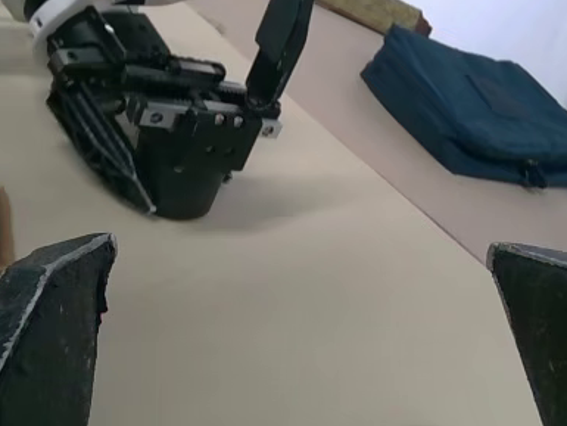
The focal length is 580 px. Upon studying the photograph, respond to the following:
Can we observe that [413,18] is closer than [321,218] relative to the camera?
No

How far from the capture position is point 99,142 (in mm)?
274

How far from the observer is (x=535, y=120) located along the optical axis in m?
0.60

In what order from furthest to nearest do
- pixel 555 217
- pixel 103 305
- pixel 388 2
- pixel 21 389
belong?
pixel 388 2, pixel 555 217, pixel 103 305, pixel 21 389

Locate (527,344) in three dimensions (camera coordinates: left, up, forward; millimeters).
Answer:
(-39, -21, 95)

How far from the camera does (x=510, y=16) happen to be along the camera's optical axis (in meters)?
0.93

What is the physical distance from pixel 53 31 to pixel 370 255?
0.21 m

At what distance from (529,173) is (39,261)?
0.53m

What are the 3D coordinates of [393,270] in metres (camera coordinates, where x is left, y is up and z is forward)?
(-0.064, -0.033, 0.340)

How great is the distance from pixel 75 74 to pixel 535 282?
243mm

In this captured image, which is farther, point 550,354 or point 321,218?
point 321,218

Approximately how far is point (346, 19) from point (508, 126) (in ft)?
0.99

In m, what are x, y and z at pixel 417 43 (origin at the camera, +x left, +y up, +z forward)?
(-0.134, 0.170, 0.576)

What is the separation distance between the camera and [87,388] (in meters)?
0.09

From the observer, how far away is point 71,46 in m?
0.28

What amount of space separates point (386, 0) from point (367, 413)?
26.17 inches

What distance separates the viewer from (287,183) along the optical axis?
368 mm

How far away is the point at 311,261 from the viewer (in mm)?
314

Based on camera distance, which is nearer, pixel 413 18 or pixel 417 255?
pixel 417 255

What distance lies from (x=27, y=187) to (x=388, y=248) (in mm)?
207

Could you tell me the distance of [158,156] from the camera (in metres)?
0.27

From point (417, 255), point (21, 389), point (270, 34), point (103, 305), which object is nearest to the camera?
point (21, 389)

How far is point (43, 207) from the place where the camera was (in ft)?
0.85
